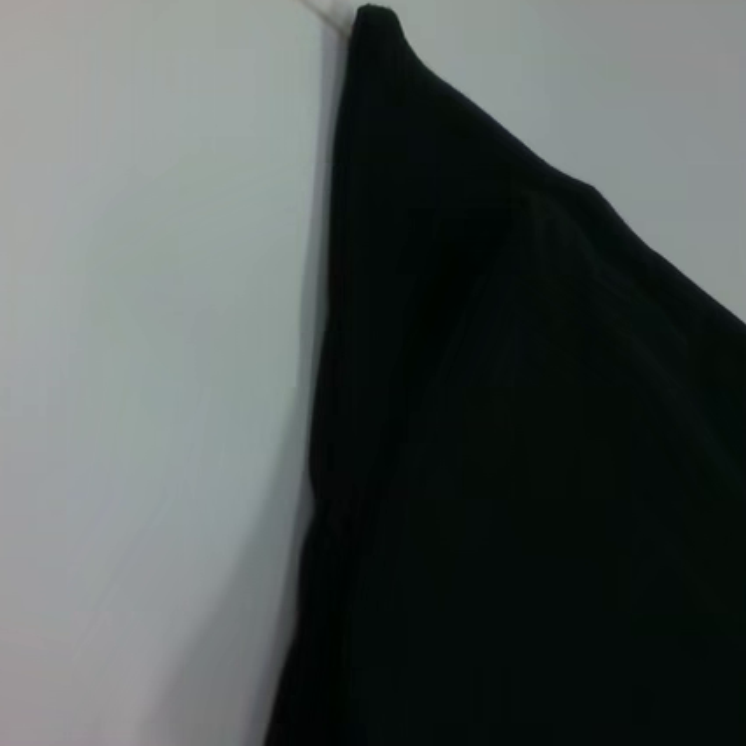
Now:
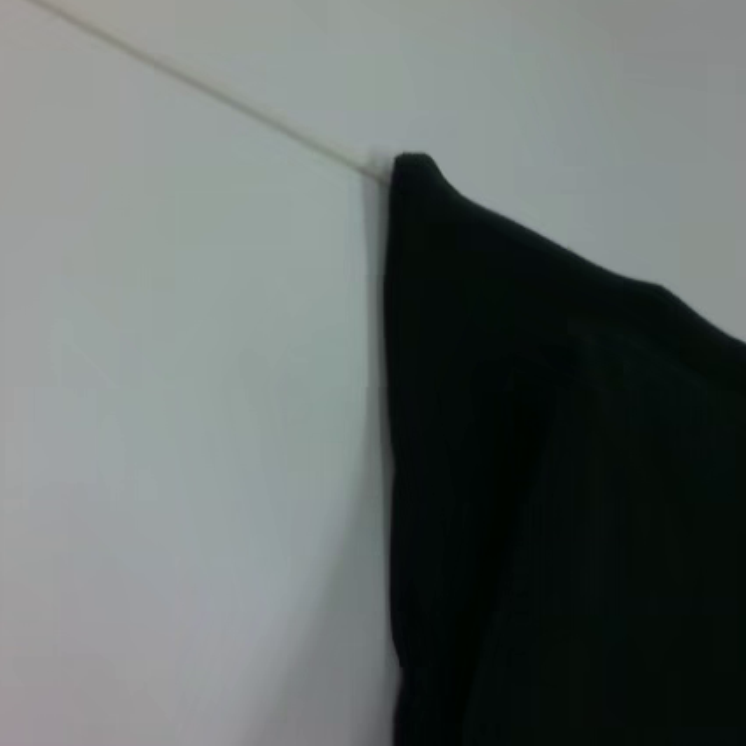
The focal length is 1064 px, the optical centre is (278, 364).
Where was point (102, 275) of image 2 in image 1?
[45, 64]
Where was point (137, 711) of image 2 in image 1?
[40, 501]
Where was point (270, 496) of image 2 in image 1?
[195, 319]
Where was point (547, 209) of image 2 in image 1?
[495, 94]
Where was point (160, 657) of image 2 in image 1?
[68, 453]
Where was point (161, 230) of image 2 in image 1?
[112, 31]
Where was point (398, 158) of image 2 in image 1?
[361, 9]
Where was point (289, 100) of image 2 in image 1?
out of view
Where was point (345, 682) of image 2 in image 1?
[248, 507]
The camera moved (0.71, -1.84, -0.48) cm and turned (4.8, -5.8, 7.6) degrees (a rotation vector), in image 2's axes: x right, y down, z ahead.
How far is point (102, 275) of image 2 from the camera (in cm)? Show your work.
Match in image 1: (45, 64)
Lens distortion: small
With the camera's turn undone = (45, 64) rotated by (-4.8, 5.8, -7.6) degrees = (129, 188)
Parallax in y = 188 − 275 = -87 px
Pixels from centre = 188 − 364 = -176 px
Depth = (focal length × move down − pixels from centre × move ahead) / parallax = (1064 × (-1.84) − (-176) × (-0.48)) / (-87) = (-1957.76 − 84.48) / (-87) = -2042.24 / (-87) = 23.5 cm
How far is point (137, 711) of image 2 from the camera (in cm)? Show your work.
Match in image 1: (40, 501)
Lens distortion: small
With the camera's turn undone = (40, 501) rotated by (-4.8, 5.8, -7.6) degrees = (174, 613)
Parallax in y = 613 − 711 = -98 px
Pixels from centre = 613 − 364 = 249 px
Depth = (focal length × move down − pixels from centre × move ahead) / parallax = (1064 × (-1.84) − 249 × (-0.48)) / (-98) = (-1957.76 − (-119.52)) / (-98) = -1838.24 / (-98) = 18.8 cm
